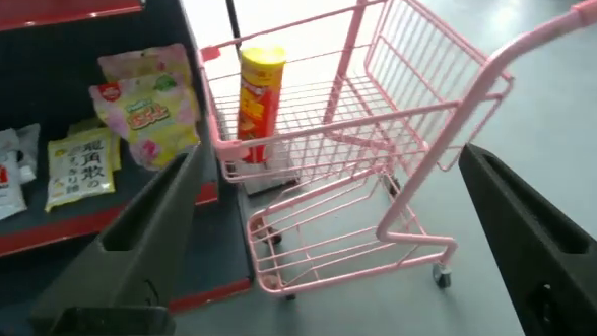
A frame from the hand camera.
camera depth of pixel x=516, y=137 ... 1521 millimeters.
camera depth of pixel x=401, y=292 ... 1075 millimeters.
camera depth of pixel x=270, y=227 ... 1124 millimeters.
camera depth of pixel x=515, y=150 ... 1474 millimeters.
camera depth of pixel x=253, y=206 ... 1288 millimeters.
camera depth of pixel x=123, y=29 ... 714 millimeters.
